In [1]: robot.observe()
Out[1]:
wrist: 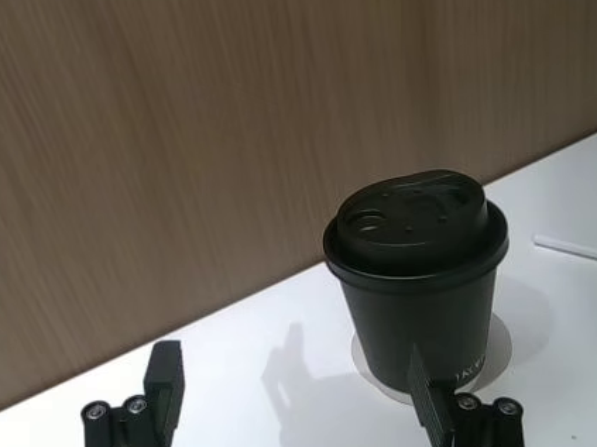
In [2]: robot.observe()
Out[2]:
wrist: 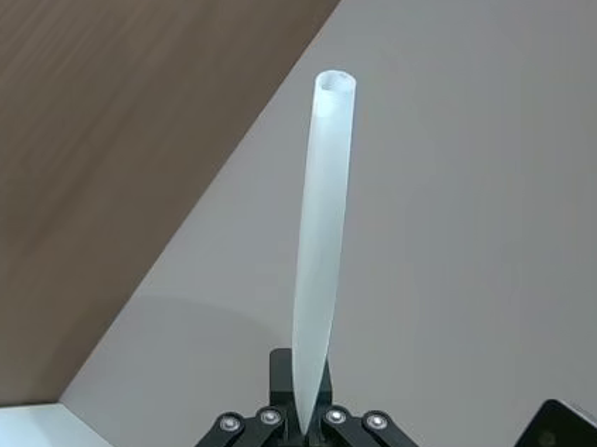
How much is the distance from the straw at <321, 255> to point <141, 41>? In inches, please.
The distance is about 17.4 inches.
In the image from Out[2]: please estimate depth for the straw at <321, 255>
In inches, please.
That's 6.2 inches.
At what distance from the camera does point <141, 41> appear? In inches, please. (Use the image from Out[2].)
About 20.9 inches from the camera.
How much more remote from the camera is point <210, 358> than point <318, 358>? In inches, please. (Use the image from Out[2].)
24.2 inches.
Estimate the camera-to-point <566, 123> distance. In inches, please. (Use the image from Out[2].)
It's roughly 27.8 inches from the lens.
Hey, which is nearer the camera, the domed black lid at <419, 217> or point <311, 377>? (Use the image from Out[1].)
The domed black lid at <419, 217> is closest.
